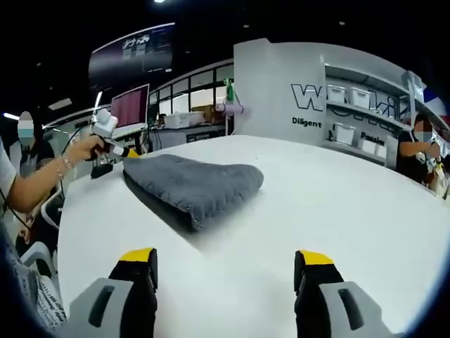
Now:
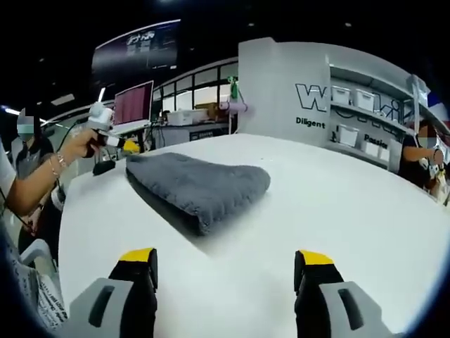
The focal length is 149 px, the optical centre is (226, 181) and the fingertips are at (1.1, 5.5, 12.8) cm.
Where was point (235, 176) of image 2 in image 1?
[228, 174]
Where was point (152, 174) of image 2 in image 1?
[147, 174]
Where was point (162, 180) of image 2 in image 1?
[157, 180]
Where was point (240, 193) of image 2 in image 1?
[232, 190]
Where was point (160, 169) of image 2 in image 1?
[156, 170]
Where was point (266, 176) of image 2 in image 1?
[260, 174]
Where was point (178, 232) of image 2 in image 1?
[172, 229]
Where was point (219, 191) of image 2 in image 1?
[212, 189]
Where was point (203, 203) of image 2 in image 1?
[196, 200]
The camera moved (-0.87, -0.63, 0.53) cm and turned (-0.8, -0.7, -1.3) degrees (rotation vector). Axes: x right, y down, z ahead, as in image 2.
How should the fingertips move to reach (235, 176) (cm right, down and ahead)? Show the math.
In image 1: (228, 174)
Lens distortion: small
Without the rotation = (228, 174) rotated by (0.8, 0.7, 1.3) degrees = (230, 172)
Parallax in x = 230 − 235 = -5 px, too small to triangulate
Depth ≈ 26.2 cm
Right of the camera = (x − centre x) × depth ÷ focal length = (235 − 226) × 26.2 ÷ 149 = 1.6 cm
Down from the camera = (y − centre y) × depth ÷ focal length = (176 − 181) × 26.2 ÷ 149 = -0.9 cm
From the fingertips = (right, down, depth) − fingertips = (1.6, -0.9, 26.2) − (1.1, 5.5, 12.8) = (0.5, -6.4, 13.4) cm
Between the fingers? no
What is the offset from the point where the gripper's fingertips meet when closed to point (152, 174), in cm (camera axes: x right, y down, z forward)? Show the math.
In image 1: (147, 174)
Lens distortion: small
Without the rotation = (147, 174) rotated by (0.8, 0.7, 1.3) degrees = (149, 170)
Parallax in y = 170 − 174 = -4 px, too small to triangulate
Depth ≈ 27.3 cm
Right of the camera ≈ -14.9 cm
Down from the camera ≈ -1.5 cm
From the fingertips = (right, down, depth) − fingertips = (-14.9, -1.5, 27.3) − (1.1, 5.5, 12.8) = (-16.0, -7.0, 14.5) cm
Between the fingers? no
